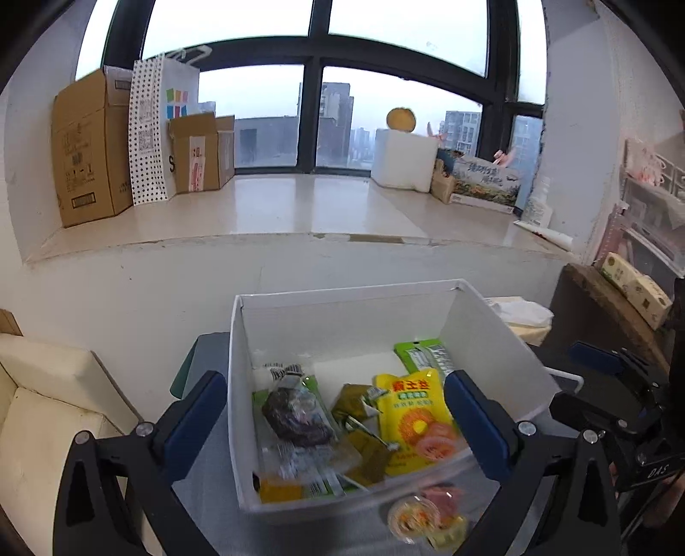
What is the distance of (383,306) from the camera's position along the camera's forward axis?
31.5 cm

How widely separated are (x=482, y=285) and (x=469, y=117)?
777 millimetres

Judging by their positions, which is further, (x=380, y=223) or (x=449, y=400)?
(x=380, y=223)

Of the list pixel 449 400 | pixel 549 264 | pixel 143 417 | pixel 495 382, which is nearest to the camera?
pixel 449 400

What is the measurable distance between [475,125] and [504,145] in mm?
146

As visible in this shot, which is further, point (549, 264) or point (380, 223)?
point (549, 264)

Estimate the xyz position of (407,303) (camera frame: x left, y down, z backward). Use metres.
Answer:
(-0.087, 0.009, -0.322)

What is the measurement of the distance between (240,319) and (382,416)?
188 millimetres

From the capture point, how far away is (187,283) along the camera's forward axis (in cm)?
38.2

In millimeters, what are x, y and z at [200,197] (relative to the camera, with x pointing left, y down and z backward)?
(326, -235, -533)

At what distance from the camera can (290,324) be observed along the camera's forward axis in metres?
0.294

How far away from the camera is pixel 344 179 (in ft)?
2.499

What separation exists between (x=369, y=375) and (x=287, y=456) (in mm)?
153

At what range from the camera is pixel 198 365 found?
32.0cm

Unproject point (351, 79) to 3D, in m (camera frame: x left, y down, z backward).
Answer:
(-0.046, -0.732, -0.665)

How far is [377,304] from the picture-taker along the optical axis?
0.310 metres

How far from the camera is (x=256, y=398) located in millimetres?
272

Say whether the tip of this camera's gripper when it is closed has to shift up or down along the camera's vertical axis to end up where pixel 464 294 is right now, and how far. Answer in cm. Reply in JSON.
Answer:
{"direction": "up", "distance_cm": 3.8}

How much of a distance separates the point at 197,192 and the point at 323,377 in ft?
1.870

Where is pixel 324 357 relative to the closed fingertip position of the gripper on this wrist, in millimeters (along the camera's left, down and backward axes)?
(17, 45, -208)

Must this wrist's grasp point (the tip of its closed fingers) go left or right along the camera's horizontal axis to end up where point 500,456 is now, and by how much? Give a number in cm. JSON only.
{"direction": "right", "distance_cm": 5.0}

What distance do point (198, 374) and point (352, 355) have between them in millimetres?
213

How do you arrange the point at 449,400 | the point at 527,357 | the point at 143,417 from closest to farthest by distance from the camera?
the point at 449,400 → the point at 527,357 → the point at 143,417

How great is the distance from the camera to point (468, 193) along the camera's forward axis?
0.679 m

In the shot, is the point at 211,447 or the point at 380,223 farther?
the point at 380,223

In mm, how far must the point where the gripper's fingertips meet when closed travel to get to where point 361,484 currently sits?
153

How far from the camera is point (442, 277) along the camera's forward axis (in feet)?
1.513
